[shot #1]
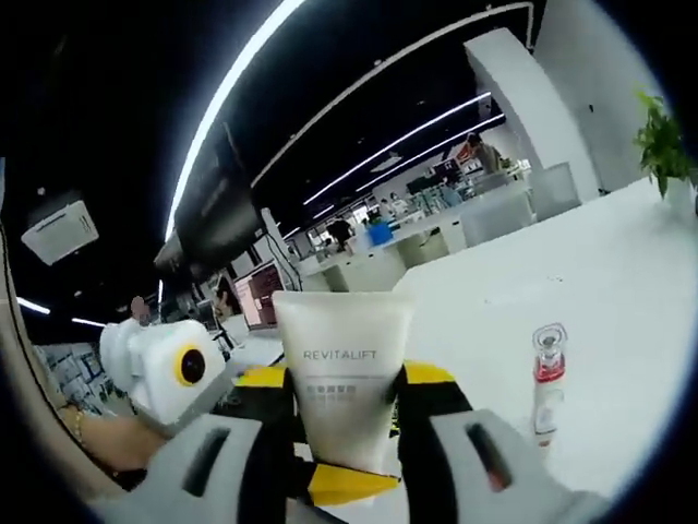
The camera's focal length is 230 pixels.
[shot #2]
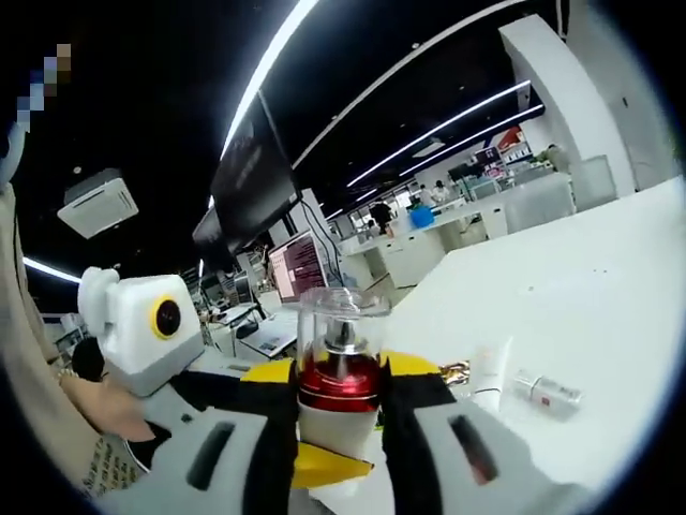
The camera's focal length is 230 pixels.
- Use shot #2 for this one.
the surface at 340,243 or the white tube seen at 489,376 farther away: The surface at 340,243
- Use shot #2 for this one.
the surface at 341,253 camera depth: 404.2cm
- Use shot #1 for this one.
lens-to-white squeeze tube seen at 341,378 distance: 8.8cm
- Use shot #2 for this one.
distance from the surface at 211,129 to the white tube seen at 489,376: 274.3cm
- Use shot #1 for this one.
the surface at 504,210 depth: 100.6cm
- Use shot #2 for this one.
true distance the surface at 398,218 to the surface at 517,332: 279.7cm
